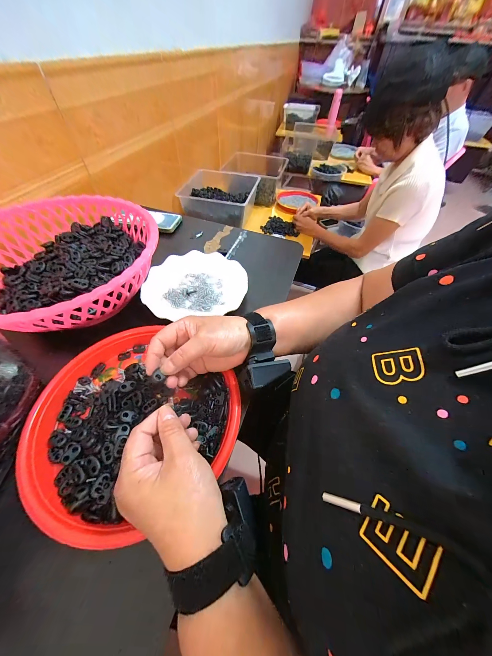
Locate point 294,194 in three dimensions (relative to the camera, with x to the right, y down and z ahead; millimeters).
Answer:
(255, -701, 1169)

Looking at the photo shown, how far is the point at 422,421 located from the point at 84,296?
13.95 inches

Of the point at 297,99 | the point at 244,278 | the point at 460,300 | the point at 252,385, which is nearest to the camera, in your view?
the point at 460,300

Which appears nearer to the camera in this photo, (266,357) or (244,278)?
(266,357)

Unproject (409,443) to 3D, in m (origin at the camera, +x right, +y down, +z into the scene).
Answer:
(0.110, 0.078, 0.149)

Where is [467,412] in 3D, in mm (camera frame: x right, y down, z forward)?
(142, 54, 143)

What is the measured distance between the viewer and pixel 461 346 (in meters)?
0.158

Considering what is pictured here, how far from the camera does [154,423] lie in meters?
0.215

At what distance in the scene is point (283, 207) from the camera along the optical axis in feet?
3.552

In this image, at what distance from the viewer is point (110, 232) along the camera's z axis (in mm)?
420

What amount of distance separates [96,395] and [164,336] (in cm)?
13.5

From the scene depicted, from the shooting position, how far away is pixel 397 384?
0.170m

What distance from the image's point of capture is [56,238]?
0.417m

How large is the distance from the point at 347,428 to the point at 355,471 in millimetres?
29

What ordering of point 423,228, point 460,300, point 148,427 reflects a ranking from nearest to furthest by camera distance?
point 460,300, point 148,427, point 423,228

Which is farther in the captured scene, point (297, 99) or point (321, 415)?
point (297, 99)

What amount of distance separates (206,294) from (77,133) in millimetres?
471

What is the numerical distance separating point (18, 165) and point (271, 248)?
1.719ft

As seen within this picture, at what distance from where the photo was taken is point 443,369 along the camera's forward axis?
0.159m

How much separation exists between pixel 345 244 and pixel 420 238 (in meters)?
0.248

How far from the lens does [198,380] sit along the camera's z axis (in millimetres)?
310

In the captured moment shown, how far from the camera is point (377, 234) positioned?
803 millimetres

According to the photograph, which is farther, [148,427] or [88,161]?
[88,161]
